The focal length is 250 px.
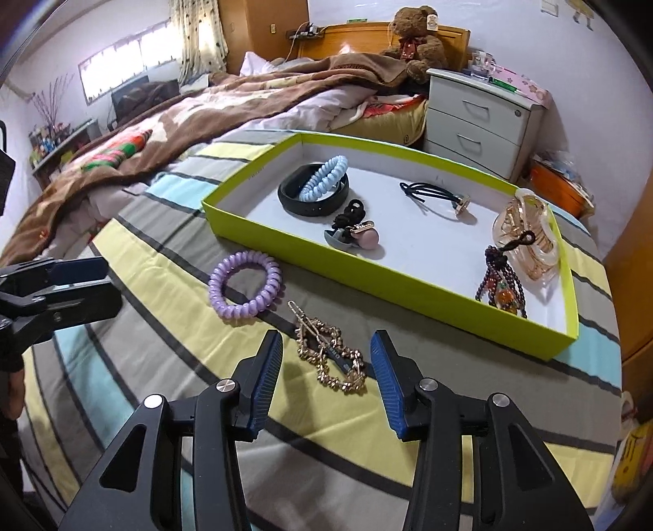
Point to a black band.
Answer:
(312, 204)

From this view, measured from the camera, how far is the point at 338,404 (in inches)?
4.53

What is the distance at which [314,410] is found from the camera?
0.374ft

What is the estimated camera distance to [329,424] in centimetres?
10.9

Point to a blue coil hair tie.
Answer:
(324, 178)

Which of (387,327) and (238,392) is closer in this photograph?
(238,392)

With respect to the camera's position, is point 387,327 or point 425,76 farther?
point 425,76

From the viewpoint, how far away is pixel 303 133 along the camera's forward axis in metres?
0.250

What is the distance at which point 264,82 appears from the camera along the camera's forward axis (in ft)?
3.151

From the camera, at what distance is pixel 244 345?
138 millimetres

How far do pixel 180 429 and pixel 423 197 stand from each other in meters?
0.239

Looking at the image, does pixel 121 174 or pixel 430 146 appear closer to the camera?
pixel 121 174

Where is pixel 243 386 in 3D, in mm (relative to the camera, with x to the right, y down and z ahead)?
(-28, 39, 78)

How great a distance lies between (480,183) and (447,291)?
0.501 ft

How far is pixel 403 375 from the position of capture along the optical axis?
83 millimetres

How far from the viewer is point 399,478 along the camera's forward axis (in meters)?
0.088

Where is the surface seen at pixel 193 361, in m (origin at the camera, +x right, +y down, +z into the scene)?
(-0.080, 0.053, 0.132)

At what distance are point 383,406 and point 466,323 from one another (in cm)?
6.6

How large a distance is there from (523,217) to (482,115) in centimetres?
77.7

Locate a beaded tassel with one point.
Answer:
(500, 285)
